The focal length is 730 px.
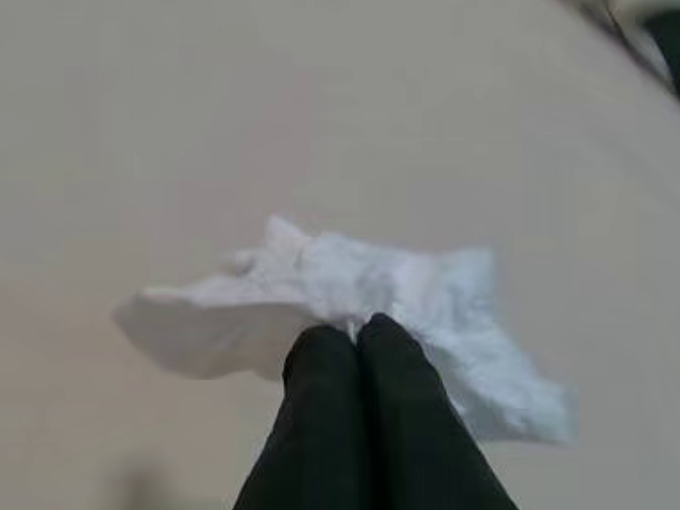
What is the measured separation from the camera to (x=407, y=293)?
0.387 ft

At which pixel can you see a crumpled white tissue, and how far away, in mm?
(436, 305), 119 mm

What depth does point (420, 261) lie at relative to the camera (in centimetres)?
12.4

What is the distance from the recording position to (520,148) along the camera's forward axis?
408mm

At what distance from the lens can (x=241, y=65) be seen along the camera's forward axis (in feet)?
1.353

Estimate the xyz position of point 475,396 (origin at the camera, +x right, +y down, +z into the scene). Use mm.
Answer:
(21, 22, 115)

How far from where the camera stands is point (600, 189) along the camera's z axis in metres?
0.393

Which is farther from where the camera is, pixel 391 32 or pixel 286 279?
pixel 391 32

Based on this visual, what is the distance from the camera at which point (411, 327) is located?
11.6 centimetres

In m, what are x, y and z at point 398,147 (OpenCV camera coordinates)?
(0.030, -0.056, 0.383)

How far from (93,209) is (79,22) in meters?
0.166

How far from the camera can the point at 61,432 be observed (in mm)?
222

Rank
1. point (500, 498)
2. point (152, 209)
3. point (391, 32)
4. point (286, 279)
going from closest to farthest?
point (500, 498), point (286, 279), point (152, 209), point (391, 32)

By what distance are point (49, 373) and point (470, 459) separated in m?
0.199

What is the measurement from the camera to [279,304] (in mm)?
116

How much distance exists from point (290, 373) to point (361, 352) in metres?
0.011

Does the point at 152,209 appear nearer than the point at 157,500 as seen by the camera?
No
